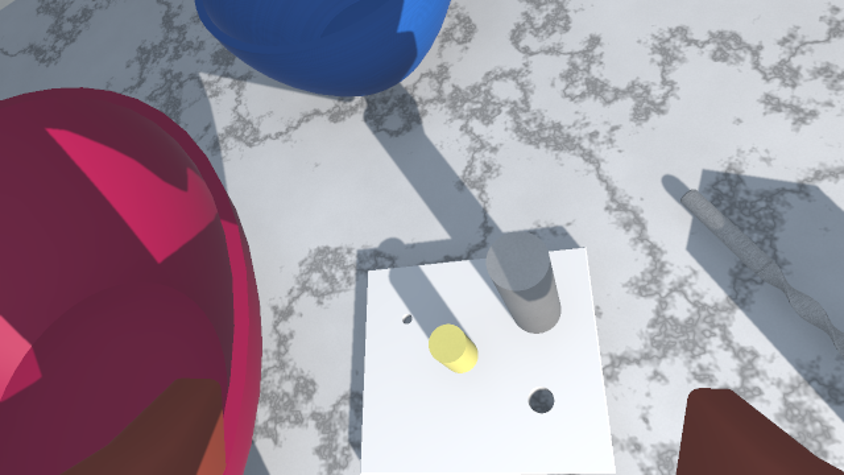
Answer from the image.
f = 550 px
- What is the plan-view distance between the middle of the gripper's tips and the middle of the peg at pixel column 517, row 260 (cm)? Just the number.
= 5.2
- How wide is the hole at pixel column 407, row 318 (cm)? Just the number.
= 0.4
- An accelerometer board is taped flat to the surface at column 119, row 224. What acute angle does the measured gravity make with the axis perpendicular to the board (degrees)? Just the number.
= 49
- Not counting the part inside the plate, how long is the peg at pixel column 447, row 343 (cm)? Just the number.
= 2.1
